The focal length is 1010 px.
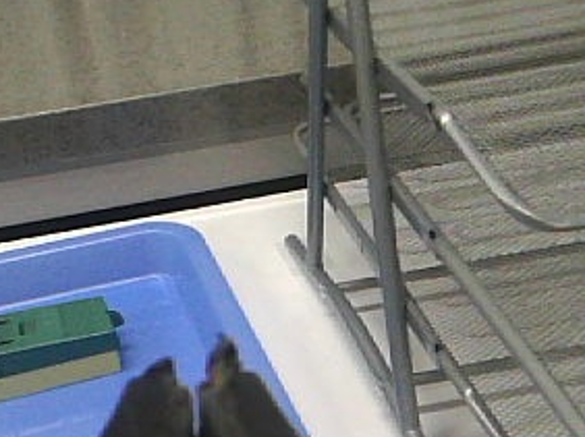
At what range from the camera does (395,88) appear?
17.37 inches

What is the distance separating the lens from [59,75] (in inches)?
30.31

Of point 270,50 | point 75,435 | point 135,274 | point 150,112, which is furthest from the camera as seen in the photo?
point 270,50

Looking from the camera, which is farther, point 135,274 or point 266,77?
point 266,77

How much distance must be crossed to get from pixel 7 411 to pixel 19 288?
114 millimetres

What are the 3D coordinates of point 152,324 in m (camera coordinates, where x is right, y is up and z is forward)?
(-0.086, -0.065, 0.623)

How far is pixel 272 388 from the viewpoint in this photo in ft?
1.672

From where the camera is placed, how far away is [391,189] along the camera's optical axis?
477 millimetres

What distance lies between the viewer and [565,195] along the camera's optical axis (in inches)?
16.44

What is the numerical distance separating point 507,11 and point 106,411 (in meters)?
0.326

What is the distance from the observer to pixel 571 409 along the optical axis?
33.1 cm

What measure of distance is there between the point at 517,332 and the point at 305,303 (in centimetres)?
27.9

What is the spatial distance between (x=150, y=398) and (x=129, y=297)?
0.550 metres

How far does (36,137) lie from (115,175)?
0.066 m

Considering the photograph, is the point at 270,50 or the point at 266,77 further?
the point at 270,50

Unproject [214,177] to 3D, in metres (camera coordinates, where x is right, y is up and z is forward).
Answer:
(-0.059, 0.031, 0.765)

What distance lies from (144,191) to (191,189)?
0.036 m

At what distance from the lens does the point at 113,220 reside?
76.2cm

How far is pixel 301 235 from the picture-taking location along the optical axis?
714 millimetres

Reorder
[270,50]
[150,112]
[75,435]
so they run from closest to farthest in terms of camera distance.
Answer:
[75,435] < [150,112] < [270,50]

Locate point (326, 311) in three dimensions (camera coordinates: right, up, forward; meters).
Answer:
(0.021, -0.057, 0.632)

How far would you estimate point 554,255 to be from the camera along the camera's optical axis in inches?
25.36
